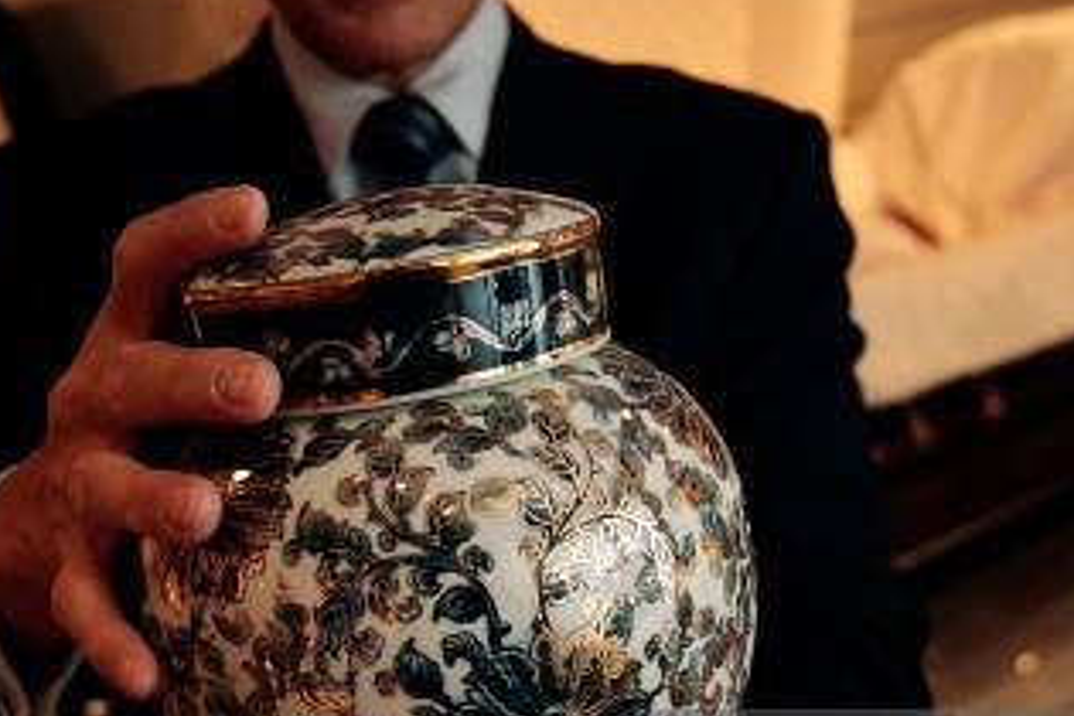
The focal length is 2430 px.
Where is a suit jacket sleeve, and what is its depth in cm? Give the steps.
Location: (809, 455)
Opposite edges: (775, 121), (843, 707)
Size in the image = √((843 - 775)² + (707 - 121)²) = 590 px
Actual size ≈ 23.0 cm
Distance = focal length × actual size / size in the image = 2430 × 23.0 / 590 = 94.7 cm
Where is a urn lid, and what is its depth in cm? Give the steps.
Location: (407, 291)
Opposite edges: (185, 318), (601, 271)
Size in the image = √((601 - 185)² + (318 - 271)²) = 419 px
Actual size ≈ 12.6 cm
Distance = focal length × actual size / size in the image = 2430 × 12.6 / 419 = 73.1 cm
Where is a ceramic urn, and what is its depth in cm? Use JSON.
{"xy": [458, 646], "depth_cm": 73.4}
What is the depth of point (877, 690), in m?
0.971
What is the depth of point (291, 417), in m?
0.741
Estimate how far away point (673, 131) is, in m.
0.952
